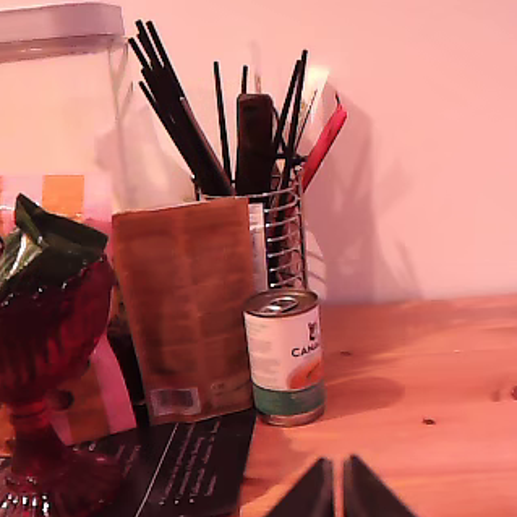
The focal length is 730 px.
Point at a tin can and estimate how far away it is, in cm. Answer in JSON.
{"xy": [281, 318], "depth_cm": 48.6}
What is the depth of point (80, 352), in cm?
40.5
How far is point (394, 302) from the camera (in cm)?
75.9
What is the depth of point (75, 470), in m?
0.456
